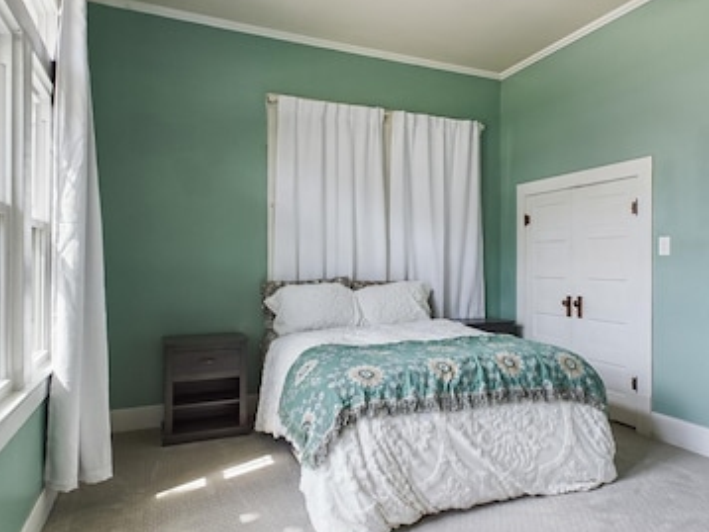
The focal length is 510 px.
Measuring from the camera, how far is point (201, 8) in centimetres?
365

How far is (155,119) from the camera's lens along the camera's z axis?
3.66 m

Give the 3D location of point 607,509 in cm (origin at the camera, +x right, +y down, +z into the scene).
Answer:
(114, 110, 218)

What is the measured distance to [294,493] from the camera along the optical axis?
2489 millimetres

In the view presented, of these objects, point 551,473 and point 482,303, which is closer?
point 551,473

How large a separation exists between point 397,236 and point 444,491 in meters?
2.32

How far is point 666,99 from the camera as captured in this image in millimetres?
3038

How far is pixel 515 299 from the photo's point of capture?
4380mm

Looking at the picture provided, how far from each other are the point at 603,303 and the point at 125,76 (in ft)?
12.1

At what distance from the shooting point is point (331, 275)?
13.0 feet

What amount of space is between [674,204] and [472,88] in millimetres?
2170

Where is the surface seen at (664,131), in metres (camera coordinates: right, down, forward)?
(1.96, -0.85, 3.04)

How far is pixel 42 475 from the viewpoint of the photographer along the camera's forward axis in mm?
2255

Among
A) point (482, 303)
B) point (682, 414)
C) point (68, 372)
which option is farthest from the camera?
point (482, 303)

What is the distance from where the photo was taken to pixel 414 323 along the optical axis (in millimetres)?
3601

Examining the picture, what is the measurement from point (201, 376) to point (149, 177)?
143 cm

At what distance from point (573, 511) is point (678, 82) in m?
2.57

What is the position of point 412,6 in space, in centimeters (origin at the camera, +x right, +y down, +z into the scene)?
(42, -177, 346)

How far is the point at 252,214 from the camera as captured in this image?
152 inches

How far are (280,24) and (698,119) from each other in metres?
2.88

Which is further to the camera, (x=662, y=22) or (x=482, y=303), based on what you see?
(x=482, y=303)

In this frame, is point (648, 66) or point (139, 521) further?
point (648, 66)

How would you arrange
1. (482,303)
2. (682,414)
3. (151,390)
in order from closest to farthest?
(682,414)
(151,390)
(482,303)
